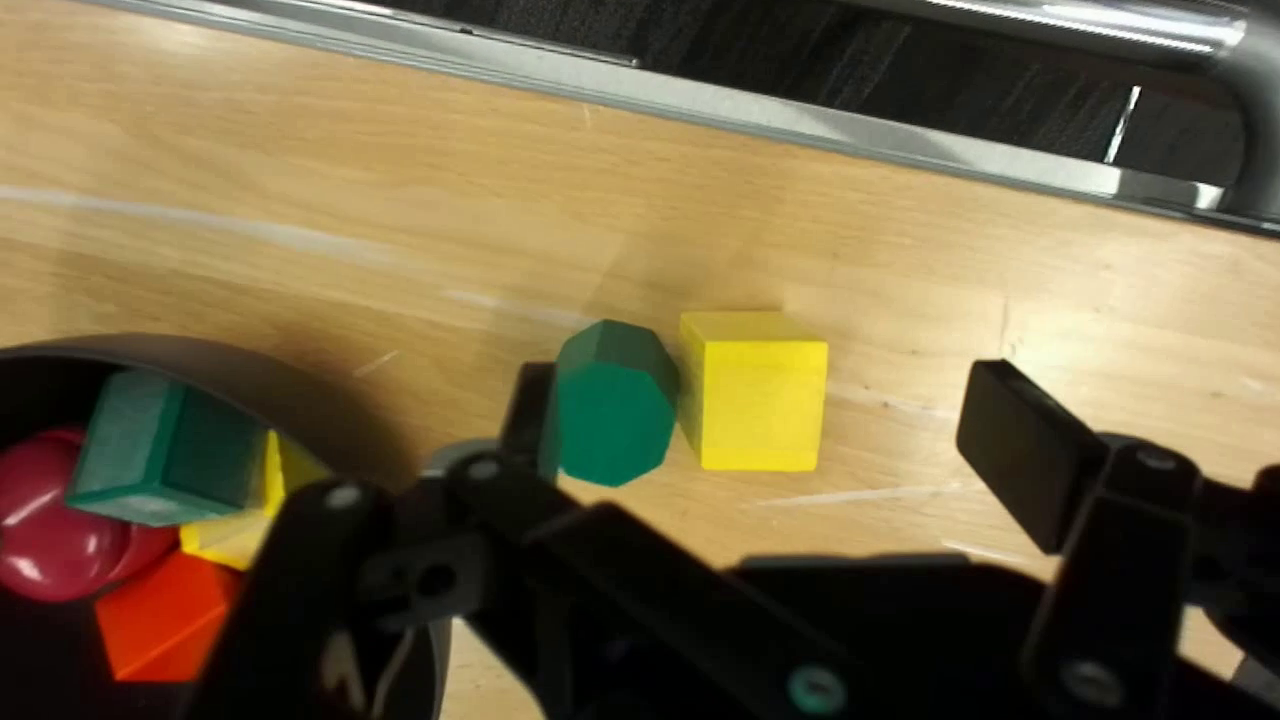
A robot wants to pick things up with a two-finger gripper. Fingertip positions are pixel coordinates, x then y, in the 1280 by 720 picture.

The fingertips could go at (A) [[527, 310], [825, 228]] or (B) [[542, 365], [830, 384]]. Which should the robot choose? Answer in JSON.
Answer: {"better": "B", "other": "slips"}

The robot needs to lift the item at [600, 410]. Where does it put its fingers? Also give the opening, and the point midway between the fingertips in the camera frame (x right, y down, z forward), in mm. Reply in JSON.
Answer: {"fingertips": [[683, 279], [690, 461]], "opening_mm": 60, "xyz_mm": [14, 3, 225]}

